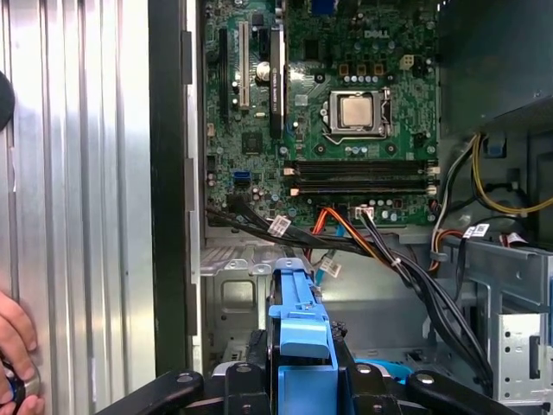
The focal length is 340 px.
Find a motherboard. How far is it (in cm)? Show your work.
Location: (321, 86)
Edge pixels: (206, 113), (435, 113)
Size in the image = 435 − 206 = 229 px
True size ≈ 24.2 cm
Depth = focal length × true size ÷ size in the image = 340 × 24.2 ÷ 229 = 35.9 cm
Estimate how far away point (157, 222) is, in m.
0.199
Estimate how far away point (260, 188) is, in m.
0.354
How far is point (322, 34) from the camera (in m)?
0.355
